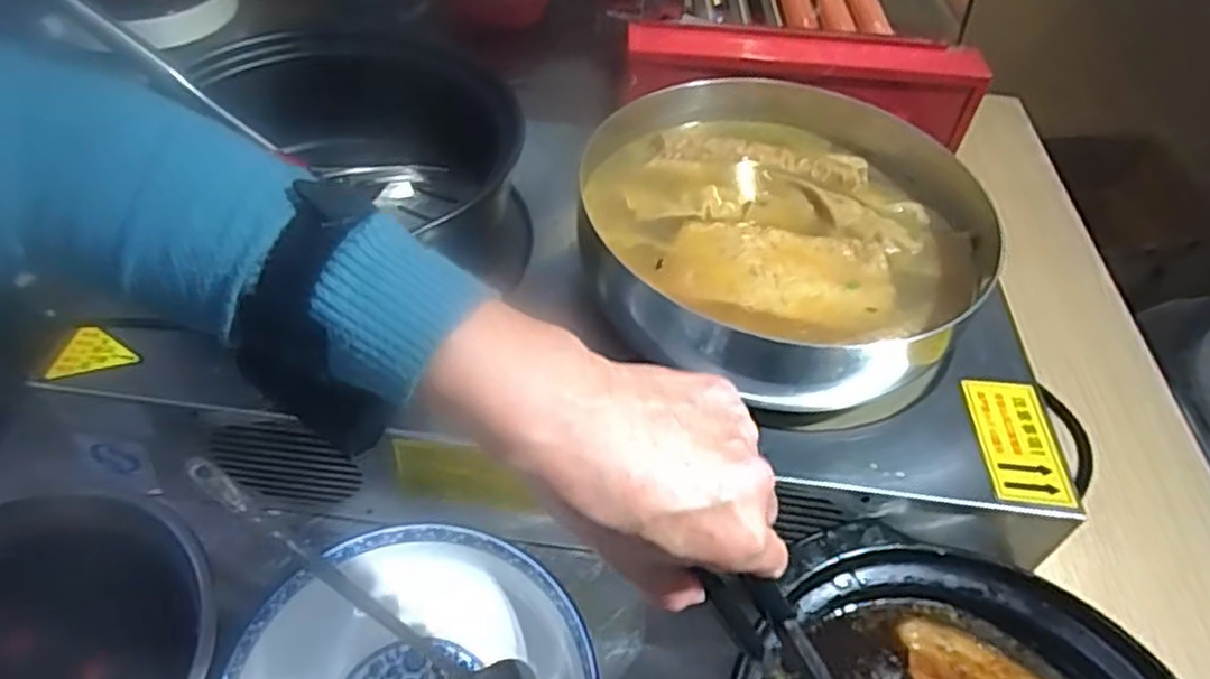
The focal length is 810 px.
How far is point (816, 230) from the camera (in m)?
0.59
